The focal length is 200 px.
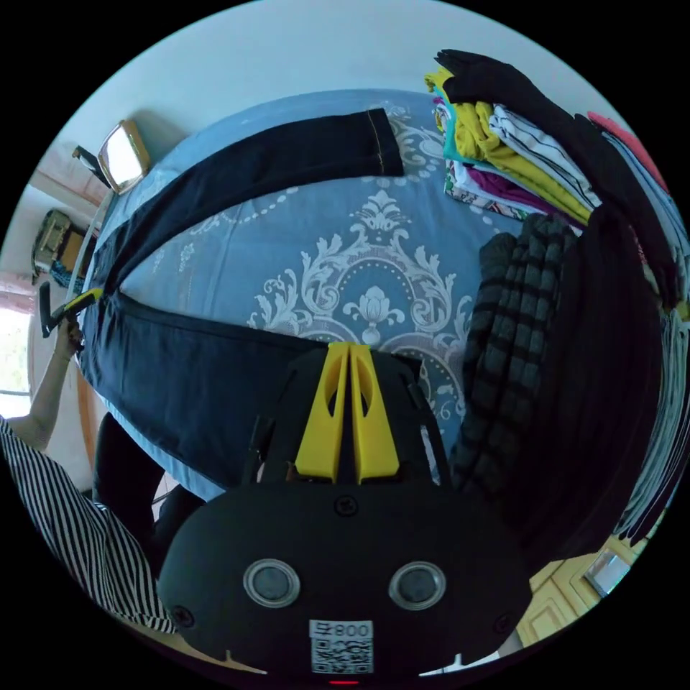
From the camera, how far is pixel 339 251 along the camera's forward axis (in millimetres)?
227

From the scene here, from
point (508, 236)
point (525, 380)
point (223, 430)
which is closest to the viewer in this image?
point (525, 380)

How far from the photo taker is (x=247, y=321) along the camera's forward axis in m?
0.24

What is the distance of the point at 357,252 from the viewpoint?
224 mm

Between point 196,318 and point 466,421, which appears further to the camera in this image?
point 196,318

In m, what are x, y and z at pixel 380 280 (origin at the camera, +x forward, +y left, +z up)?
(0.218, -0.036, 0.080)

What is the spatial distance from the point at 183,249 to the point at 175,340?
18.2cm

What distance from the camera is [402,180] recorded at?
225 mm

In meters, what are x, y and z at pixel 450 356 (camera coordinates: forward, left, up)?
(0.202, -0.109, -0.004)

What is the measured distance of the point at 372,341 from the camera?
8.49 inches

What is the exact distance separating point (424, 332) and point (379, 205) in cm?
17.8

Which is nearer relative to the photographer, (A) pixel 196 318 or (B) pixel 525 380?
(B) pixel 525 380

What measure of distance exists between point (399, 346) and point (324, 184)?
0.859 feet

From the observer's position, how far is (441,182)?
0.22m

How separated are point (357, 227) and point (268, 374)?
20.8cm

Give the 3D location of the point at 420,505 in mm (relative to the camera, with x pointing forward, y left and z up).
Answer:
(44, -20, -42)

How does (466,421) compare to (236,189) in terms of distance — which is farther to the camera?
(236,189)

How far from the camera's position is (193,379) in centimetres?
24.2

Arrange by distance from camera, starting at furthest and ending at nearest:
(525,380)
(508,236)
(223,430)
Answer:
(223,430) > (508,236) > (525,380)

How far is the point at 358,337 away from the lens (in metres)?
0.22

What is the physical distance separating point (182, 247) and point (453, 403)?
51.0 cm

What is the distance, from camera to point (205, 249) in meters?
0.27

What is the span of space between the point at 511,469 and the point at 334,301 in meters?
0.24
